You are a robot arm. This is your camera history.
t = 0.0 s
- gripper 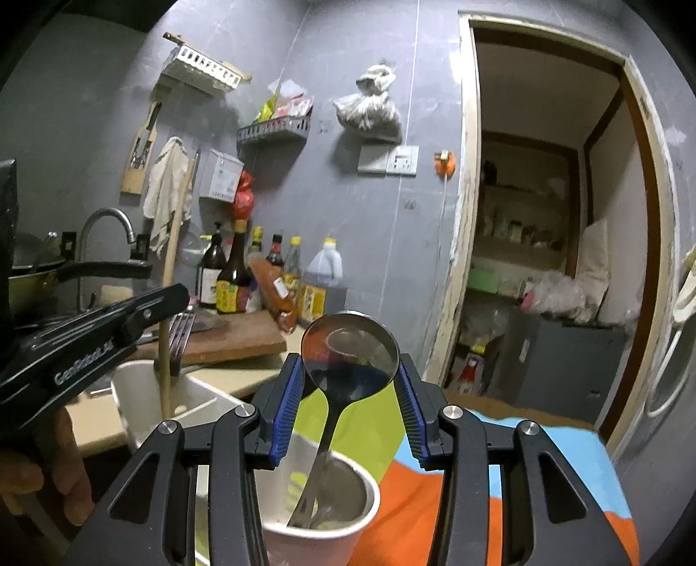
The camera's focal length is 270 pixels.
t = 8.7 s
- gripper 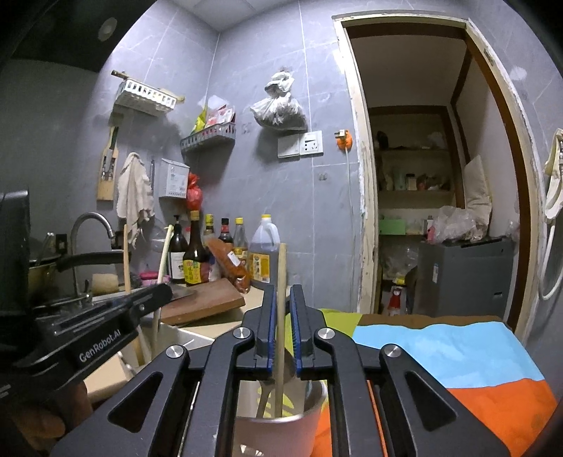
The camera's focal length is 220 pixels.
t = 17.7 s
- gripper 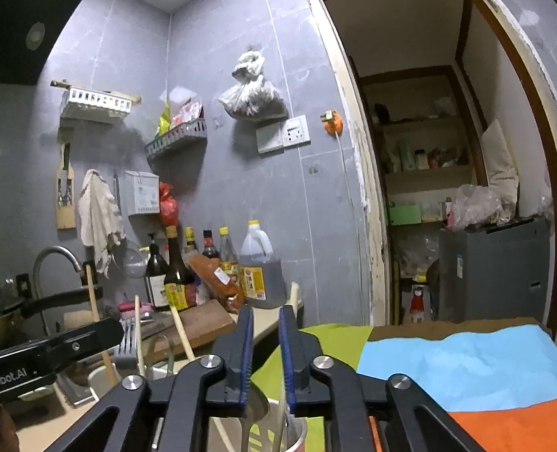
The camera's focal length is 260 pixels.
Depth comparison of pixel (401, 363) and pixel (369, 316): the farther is pixel (369, 316).
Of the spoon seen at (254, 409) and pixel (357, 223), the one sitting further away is pixel (357, 223).
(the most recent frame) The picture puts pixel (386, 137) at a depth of 1.771 metres.
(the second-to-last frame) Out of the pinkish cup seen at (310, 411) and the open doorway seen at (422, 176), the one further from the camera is the open doorway.
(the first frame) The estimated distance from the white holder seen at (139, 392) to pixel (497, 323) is 1.916 metres.
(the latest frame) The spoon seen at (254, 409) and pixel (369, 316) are 0.624 metres apart.
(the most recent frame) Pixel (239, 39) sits 0.804 metres from the camera.
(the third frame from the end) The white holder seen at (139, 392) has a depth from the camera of 0.148 metres.
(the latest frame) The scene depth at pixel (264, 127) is 0.764 metres.
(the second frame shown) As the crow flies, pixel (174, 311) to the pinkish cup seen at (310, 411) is 0.425 metres.
